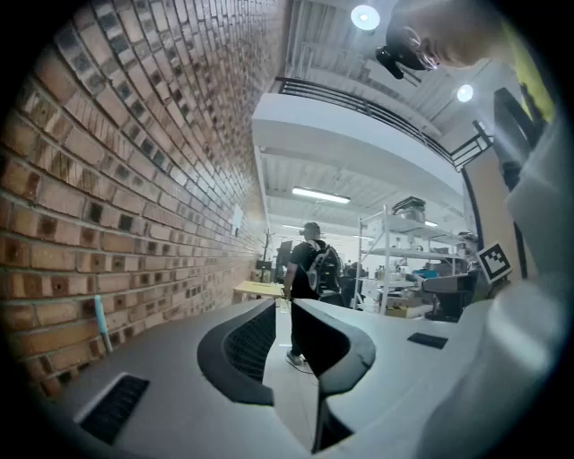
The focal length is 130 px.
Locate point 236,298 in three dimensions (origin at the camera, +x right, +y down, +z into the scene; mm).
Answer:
(-680, 941, 1623)

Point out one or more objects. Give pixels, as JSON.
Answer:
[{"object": "teal handle", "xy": [100, 322]}]

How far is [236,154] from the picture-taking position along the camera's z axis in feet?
3.338

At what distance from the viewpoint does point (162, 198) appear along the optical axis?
0.399 metres

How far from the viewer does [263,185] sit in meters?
2.574

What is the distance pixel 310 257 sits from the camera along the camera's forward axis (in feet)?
4.264

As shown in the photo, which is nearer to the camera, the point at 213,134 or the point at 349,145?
the point at 213,134

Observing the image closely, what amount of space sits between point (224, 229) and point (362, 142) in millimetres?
1694

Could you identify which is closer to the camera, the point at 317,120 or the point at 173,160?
the point at 173,160

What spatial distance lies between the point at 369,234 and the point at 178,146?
6.296 ft

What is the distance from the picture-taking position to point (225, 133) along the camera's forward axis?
752 mm

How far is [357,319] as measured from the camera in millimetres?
66

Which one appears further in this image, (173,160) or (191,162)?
(191,162)

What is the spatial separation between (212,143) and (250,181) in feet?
3.327

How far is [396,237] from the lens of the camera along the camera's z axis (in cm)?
138.9

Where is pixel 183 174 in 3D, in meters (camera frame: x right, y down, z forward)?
(-0.457, -0.238, 0.488)

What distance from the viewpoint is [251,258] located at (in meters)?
2.456

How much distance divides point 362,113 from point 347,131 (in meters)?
0.565
